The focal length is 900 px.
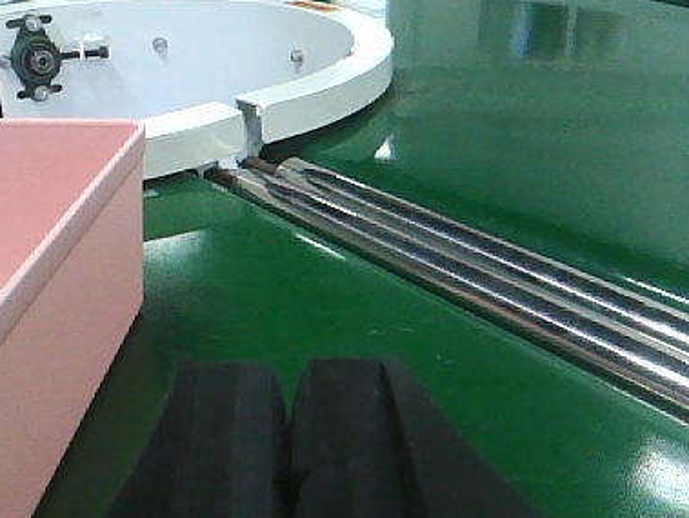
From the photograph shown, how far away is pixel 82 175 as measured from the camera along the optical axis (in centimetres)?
45.4

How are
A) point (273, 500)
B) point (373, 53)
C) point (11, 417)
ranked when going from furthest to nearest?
1. point (373, 53)
2. point (11, 417)
3. point (273, 500)

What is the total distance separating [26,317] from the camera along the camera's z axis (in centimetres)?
30.6

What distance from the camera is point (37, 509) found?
13.93 inches

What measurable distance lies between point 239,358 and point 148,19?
0.752 meters

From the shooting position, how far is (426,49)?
97.9 centimetres

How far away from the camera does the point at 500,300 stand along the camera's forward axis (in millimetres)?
493

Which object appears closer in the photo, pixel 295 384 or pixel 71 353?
pixel 71 353

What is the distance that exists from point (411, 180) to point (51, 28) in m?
0.613

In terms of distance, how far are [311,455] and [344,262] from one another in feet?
1.435

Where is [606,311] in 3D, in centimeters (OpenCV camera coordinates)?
(13.5, 2.7, 48.3)

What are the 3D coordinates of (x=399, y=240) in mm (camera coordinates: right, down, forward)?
(33, -11, 558)

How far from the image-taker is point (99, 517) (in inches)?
13.62

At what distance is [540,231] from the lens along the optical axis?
572 mm

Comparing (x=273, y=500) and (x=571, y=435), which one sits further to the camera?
(x=571, y=435)

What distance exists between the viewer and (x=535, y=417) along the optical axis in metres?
0.404

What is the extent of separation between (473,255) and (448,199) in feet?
0.289

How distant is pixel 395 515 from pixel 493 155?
619 mm

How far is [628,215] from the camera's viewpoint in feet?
1.940

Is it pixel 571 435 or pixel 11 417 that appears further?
pixel 571 435

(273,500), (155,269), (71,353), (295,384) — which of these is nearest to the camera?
(273,500)

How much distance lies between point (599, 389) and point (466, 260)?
0.135m

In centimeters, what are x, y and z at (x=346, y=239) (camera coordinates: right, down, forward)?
(0.1, -1.2, 56.1)
